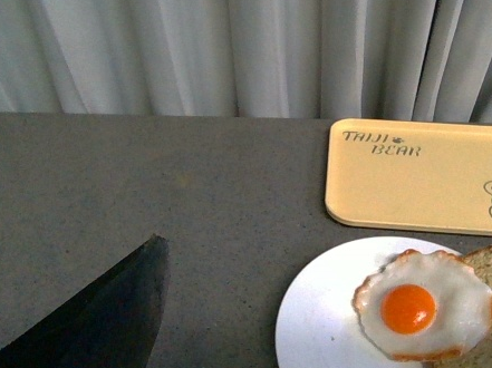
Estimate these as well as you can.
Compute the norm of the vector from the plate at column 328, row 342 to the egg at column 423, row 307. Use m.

0.081 meters

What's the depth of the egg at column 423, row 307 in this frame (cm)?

33.0 centimeters

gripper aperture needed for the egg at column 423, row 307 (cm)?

9.4 centimeters

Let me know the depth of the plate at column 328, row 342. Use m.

0.352 meters

